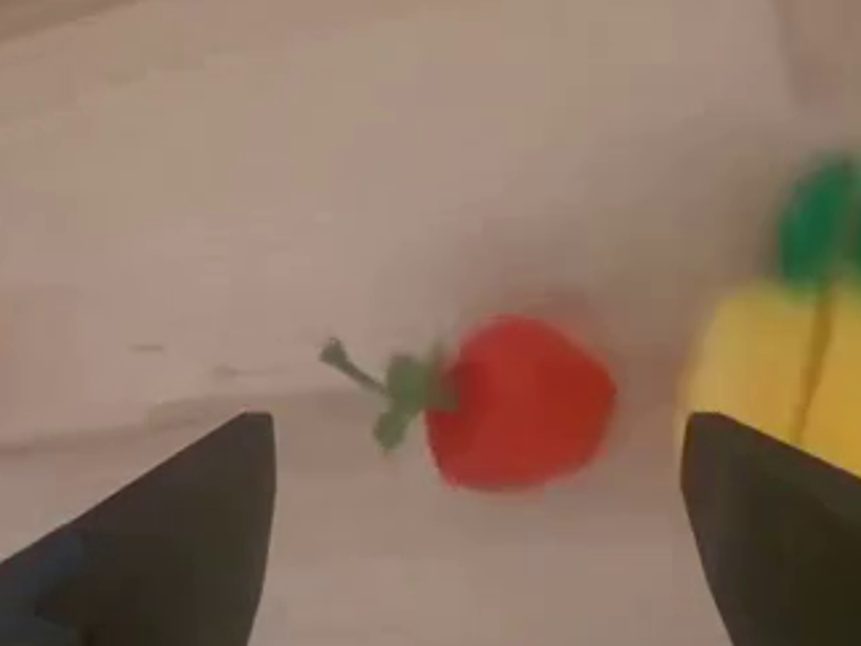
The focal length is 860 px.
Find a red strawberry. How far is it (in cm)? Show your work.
Location: (514, 405)
Edges: (379, 420), (614, 388)
Apparent size = sqrt((614 - 379)**2 + (420 - 388)**2) = 237 px
Physical size ~ 5.5 cm
Distance = focal length * physical size / apparent size = 860 * 5.5 / 237 = 20.0 cm
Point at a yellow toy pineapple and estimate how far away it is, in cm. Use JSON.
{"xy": [822, 365], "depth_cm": 15.5}
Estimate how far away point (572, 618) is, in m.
0.217
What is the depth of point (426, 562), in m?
0.227
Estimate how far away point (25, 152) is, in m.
0.249
